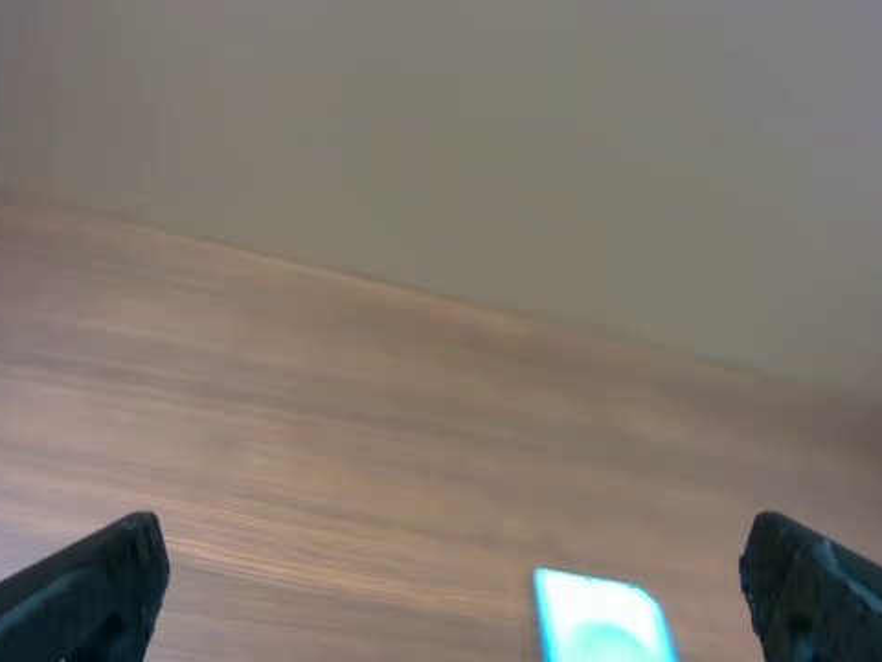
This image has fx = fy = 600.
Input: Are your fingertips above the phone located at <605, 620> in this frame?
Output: yes
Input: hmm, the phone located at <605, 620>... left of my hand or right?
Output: right
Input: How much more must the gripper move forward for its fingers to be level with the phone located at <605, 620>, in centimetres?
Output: 14.9
